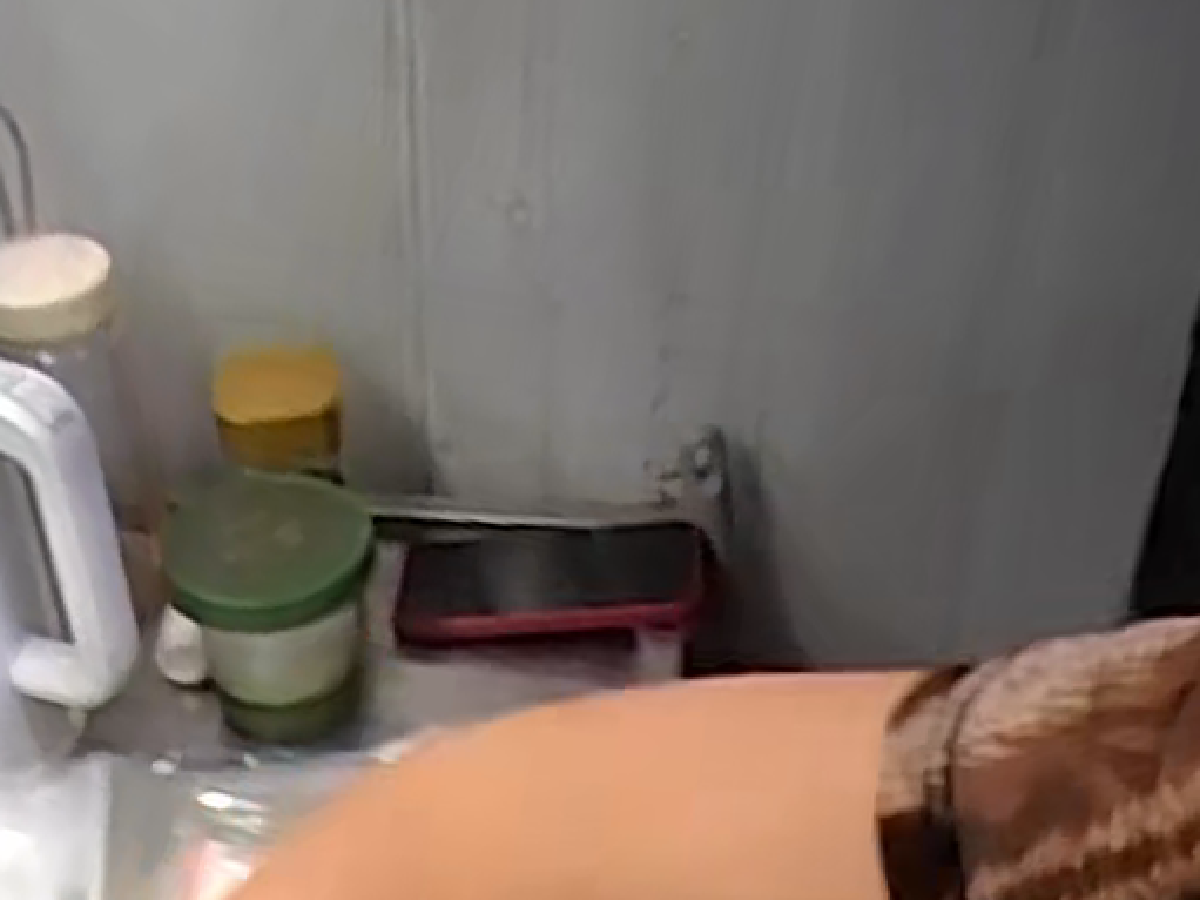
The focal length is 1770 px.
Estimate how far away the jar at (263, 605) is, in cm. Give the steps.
Endpoints: (263, 471), (264, 743)
Physical span ≈ 13.3 cm
Apparent span = √((264 − 263)² + (743 − 471)²) = 272 px
Depth = focal length × physical span / apparent span = 1770 × 13.3 / 272 = 86.5 cm
